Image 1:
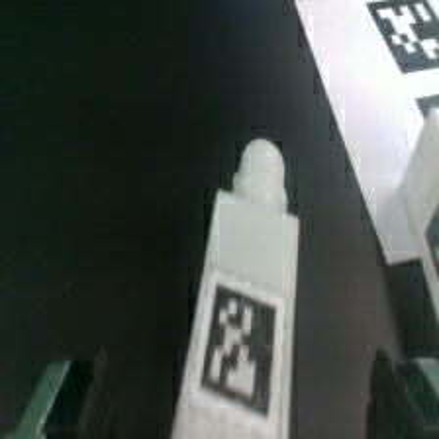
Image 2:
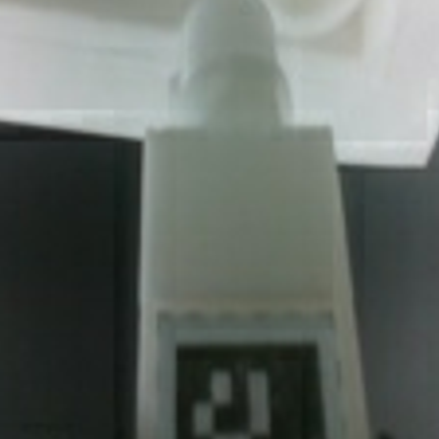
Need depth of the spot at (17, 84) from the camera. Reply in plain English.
The distance between the lens and the spot at (17, 84) is 16.2 cm.

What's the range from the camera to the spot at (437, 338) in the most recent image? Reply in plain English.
From where the picture was taken, the spot at (437, 338) in the most recent image is about 28.0 cm away.

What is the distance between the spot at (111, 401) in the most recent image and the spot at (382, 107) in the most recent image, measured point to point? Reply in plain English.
As the crow flies, the spot at (111, 401) in the most recent image to the spot at (382, 107) in the most recent image is 19.2 cm.

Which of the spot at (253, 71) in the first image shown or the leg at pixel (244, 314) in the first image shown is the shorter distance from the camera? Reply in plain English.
For the spot at (253, 71) in the first image shown versus the leg at pixel (244, 314) in the first image shown, closer to the camera is the leg at pixel (244, 314) in the first image shown.

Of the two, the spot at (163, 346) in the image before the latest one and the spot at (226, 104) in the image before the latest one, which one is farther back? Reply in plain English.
Comparing the spot at (163, 346) in the image before the latest one with the spot at (226, 104) in the image before the latest one, the object at greater depth is the spot at (226, 104) in the image before the latest one.

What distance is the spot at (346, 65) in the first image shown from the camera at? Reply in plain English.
The distance from the camera to the spot at (346, 65) in the first image shown is 19.4 cm.

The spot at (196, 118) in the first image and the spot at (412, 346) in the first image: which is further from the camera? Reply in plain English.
Given the spot at (196, 118) in the first image and the spot at (412, 346) in the first image, the farther one from the lens is the spot at (196, 118) in the first image.

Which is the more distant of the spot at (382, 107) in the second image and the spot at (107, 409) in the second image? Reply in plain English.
Checking the spot at (382, 107) in the second image against the spot at (107, 409) in the second image, the farther from the camera turns out to be the spot at (107, 409) in the second image.

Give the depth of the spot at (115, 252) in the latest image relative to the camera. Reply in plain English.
The spot at (115, 252) in the latest image lies at roughly 25.4 cm from the camera.

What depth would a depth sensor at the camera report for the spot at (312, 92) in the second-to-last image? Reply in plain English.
The distance from the camera to the spot at (312, 92) in the second-to-last image is 18.3 cm.

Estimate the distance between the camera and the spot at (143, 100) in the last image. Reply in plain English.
The spot at (143, 100) in the last image has a depth from the camera of 16.4 cm.

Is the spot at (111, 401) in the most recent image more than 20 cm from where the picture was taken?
yes

